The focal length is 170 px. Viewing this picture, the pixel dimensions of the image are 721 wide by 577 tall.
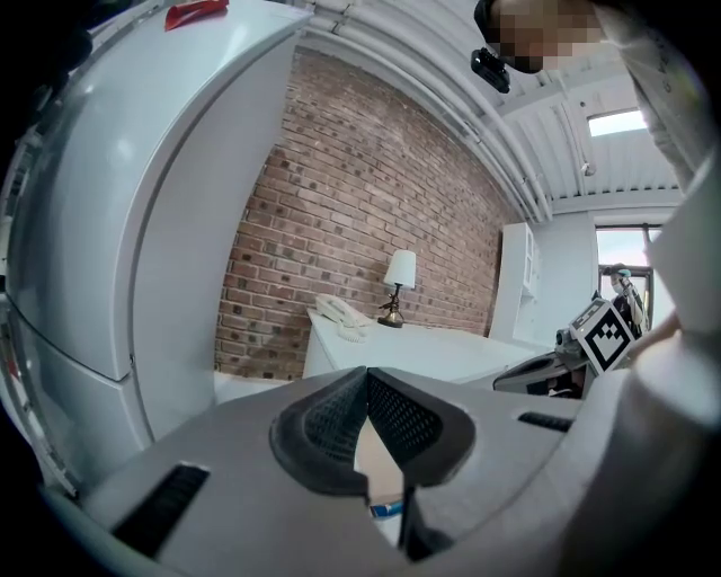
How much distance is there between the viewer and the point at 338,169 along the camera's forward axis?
30.26 inches

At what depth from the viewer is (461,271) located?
4.052 feet

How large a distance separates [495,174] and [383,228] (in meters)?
1.882

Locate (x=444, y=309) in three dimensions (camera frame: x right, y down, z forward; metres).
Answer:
(0.605, 0.173, 1.175)

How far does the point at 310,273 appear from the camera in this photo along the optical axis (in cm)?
76.1

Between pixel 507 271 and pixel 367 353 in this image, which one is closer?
pixel 367 353

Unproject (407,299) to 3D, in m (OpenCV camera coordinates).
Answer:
(0.274, 0.081, 1.012)

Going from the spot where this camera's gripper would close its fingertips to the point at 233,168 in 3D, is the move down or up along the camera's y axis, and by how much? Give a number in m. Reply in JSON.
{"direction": "up", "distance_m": 0.371}

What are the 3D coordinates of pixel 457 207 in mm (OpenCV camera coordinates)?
(762, -624, 1181)

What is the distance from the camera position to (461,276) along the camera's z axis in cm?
124.0

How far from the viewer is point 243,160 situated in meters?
0.376

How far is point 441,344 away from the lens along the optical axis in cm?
65.1

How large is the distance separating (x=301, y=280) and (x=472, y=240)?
1392mm

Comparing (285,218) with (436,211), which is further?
(436,211)

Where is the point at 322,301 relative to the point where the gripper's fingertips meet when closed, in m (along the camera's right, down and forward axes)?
(-0.163, 0.007, 0.542)

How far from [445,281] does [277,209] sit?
1.134 meters

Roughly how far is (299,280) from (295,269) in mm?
48

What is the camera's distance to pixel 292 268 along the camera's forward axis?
72.4 centimetres

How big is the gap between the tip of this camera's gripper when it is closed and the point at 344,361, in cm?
22.1

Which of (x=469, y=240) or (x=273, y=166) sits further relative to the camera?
(x=469, y=240)

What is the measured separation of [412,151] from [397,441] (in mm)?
1383

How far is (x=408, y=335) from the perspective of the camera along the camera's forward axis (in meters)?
0.689

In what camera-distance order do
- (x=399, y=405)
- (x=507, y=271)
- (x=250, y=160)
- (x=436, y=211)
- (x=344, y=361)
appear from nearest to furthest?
(x=399, y=405) < (x=344, y=361) < (x=250, y=160) < (x=436, y=211) < (x=507, y=271)

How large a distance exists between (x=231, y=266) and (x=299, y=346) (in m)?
0.471

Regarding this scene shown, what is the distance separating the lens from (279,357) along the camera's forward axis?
72.1 cm

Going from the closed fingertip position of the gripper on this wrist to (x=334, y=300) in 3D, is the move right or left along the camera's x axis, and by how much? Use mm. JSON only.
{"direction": "left", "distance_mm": 116}

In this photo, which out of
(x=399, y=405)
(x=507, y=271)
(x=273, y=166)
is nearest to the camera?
(x=399, y=405)
